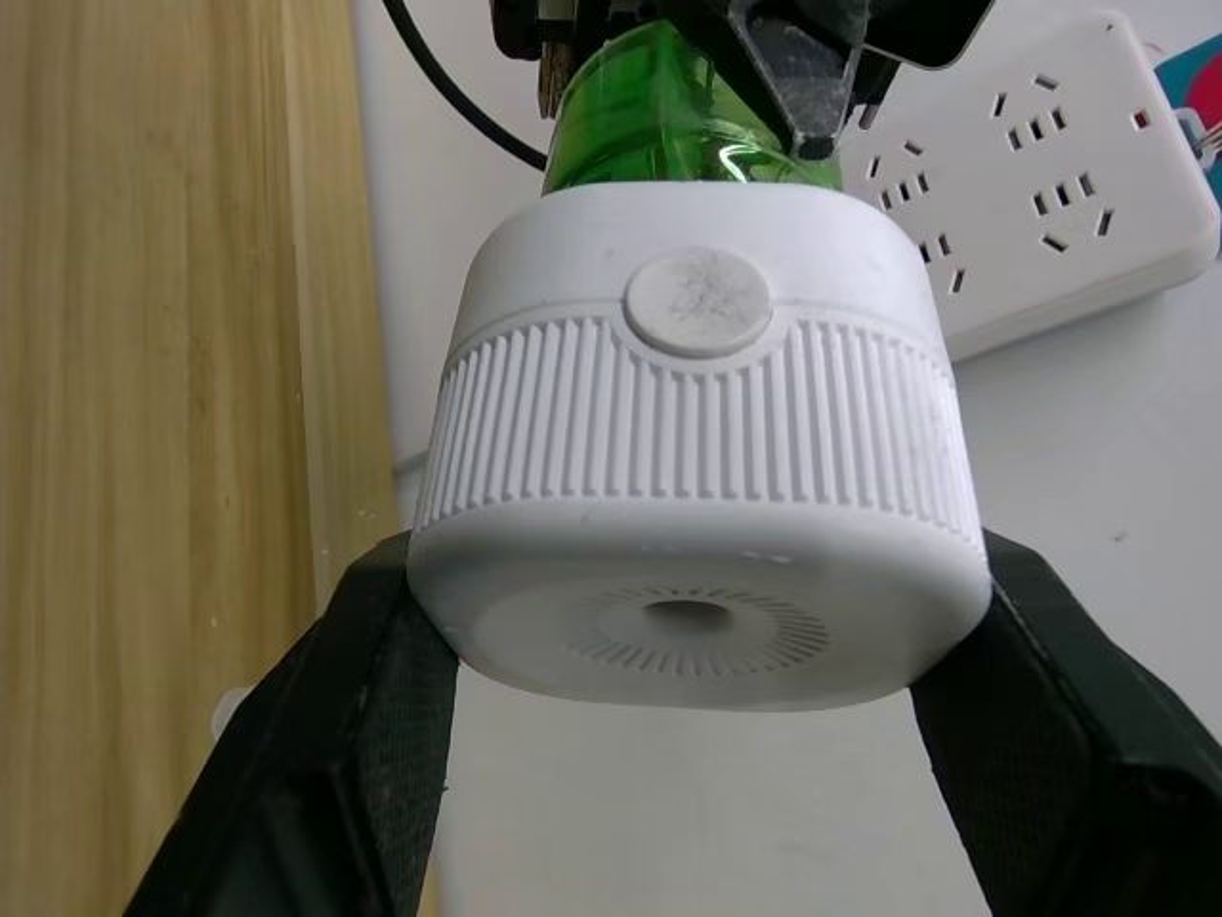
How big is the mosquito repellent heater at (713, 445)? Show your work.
Actual size ≈ 5.1 cm
Edge pixels: (432, 441), (965, 450)
Size in pixels = √((965 − 432)² + (450 − 441)²) = 533 px
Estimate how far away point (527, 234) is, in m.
0.077
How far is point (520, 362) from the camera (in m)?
0.070
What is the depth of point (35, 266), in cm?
27.2
